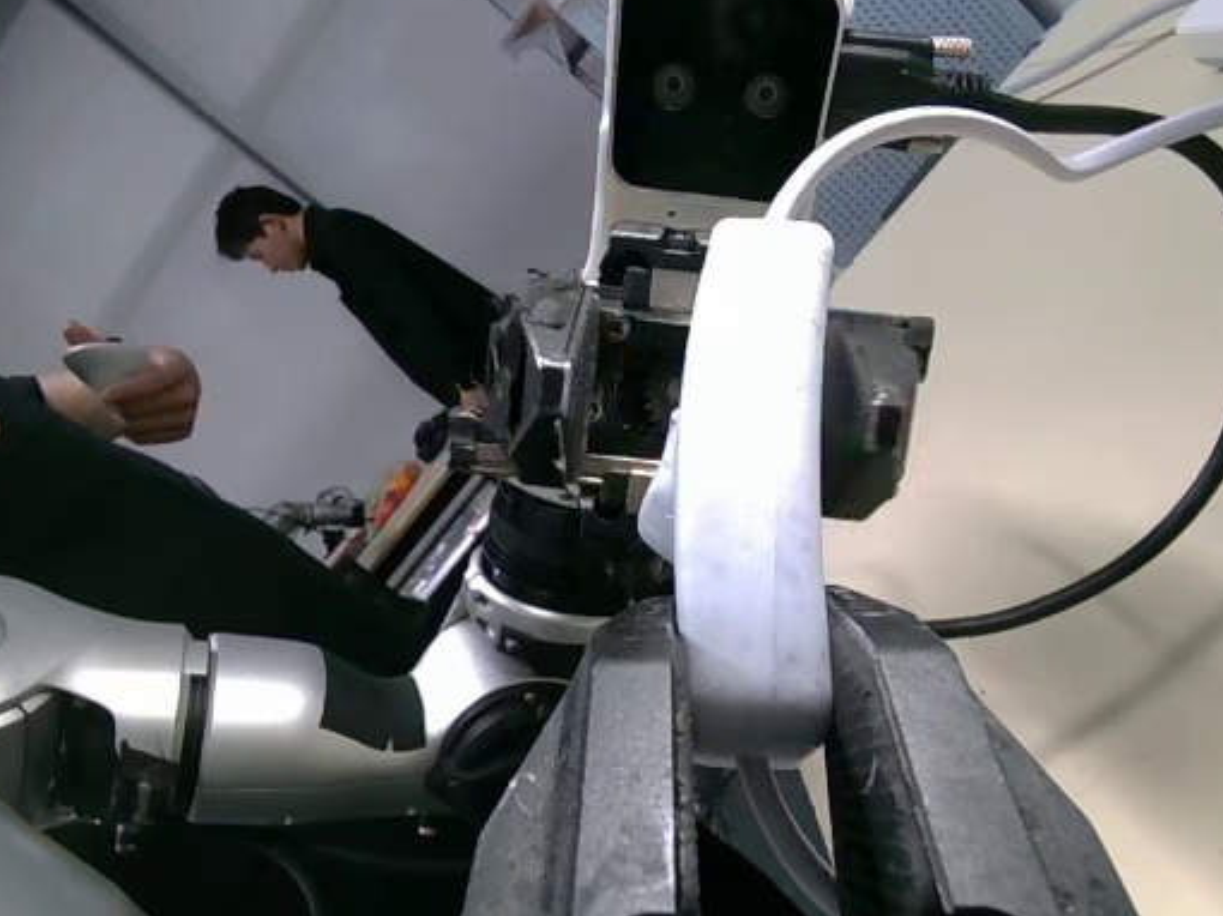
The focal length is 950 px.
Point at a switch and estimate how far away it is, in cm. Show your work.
Location: (751, 475)
Edge pixels: (675, 485), (818, 485)
Apparent size = 818 − 675 = 143 px
True size ≈ 1.3 cm
Depth = focal length × true size / apparent size = 950 × 1.3 / 143 = 8.6 cm
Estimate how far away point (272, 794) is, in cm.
29.0
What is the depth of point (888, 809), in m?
0.07
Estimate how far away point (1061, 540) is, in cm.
32.9
